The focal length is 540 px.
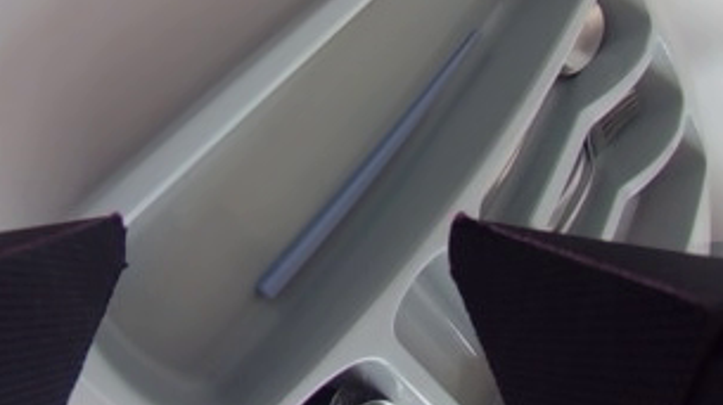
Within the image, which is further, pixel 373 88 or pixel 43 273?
pixel 373 88

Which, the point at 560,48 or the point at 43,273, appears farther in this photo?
the point at 560,48

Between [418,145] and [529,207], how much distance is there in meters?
0.073

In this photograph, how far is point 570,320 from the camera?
2.72 inches

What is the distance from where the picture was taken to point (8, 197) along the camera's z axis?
0.472 ft

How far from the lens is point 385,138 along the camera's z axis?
233mm

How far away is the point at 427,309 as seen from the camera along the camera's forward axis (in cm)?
23.0

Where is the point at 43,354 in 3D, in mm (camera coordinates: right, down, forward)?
(-47, 26, 71)

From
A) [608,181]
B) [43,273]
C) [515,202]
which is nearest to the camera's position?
[43,273]

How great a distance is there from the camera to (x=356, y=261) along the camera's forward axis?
19.6 centimetres

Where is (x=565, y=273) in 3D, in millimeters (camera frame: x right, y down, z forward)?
(28, 11, 70)

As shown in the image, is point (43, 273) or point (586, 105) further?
point (586, 105)

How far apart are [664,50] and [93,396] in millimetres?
372

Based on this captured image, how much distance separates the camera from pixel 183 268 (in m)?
0.178

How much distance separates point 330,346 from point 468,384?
10.9cm

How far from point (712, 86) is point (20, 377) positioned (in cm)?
78.3

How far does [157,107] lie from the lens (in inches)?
6.88

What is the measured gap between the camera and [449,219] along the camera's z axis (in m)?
0.191

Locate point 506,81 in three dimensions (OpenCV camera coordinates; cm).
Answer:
(6.6, -5.2, 23.4)

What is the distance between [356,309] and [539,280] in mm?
106

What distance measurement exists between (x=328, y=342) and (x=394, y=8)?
15.5 centimetres

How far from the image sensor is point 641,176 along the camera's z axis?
31.9 centimetres

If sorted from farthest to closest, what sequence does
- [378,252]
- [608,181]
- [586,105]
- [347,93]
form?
1. [608,181]
2. [586,105]
3. [347,93]
4. [378,252]
